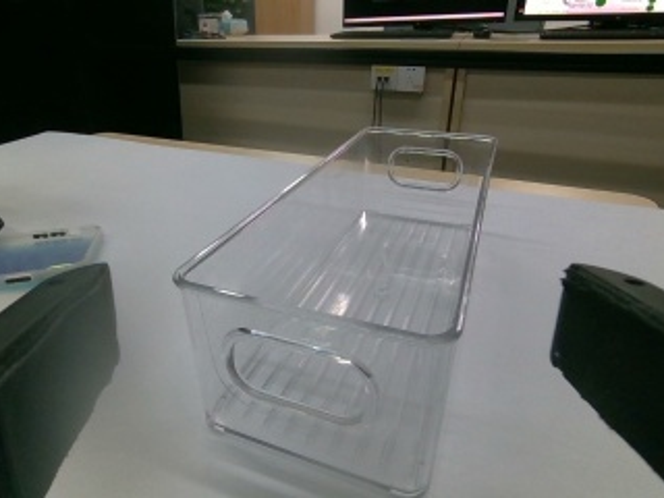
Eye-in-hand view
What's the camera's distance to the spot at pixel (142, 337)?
0.242 metres

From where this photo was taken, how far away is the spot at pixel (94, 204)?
0.410 metres

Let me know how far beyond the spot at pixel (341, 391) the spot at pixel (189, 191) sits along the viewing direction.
0.262 metres

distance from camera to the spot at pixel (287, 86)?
1.595 metres

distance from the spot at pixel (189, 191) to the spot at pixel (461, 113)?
1.242 metres

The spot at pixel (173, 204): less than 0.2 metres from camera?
No

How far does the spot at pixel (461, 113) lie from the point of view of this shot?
1.484 metres

